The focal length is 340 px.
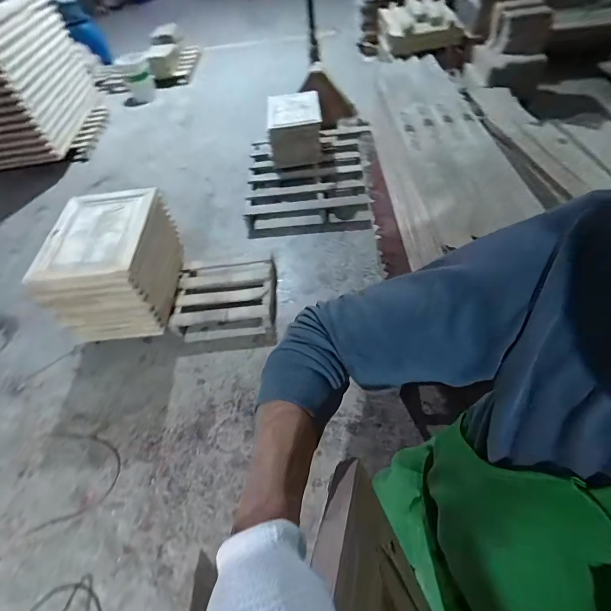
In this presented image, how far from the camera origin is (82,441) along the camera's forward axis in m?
1.523

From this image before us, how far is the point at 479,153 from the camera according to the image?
2.808ft

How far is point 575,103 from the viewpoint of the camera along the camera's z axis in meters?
2.052

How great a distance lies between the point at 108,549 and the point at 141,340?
0.900 meters

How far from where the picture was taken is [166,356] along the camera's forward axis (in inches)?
69.43

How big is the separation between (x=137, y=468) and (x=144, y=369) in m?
0.483

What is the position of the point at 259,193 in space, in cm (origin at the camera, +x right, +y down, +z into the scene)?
(-32.0, -77.4, 231.9)

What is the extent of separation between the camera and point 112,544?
127.7cm

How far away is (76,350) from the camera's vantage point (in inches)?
68.92

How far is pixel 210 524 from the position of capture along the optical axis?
4.238 ft

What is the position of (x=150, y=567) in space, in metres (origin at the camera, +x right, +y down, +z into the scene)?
(-0.568, 0.960, 1.232)

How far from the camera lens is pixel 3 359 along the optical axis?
177.3 cm

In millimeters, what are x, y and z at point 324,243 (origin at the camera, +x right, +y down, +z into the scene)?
(118, -397, 2138)

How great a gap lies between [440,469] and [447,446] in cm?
3.0

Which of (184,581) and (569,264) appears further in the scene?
(184,581)

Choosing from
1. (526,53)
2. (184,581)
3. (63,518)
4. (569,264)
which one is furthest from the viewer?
(526,53)

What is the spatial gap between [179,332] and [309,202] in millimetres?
1141

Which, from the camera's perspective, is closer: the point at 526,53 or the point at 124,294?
the point at 124,294

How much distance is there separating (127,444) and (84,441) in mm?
206

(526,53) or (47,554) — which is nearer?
(47,554)

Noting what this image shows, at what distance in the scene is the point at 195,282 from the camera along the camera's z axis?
1925 millimetres

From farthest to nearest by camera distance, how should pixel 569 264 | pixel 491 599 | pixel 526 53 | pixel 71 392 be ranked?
pixel 526 53, pixel 71 392, pixel 491 599, pixel 569 264

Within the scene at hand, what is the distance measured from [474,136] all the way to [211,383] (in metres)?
1.430
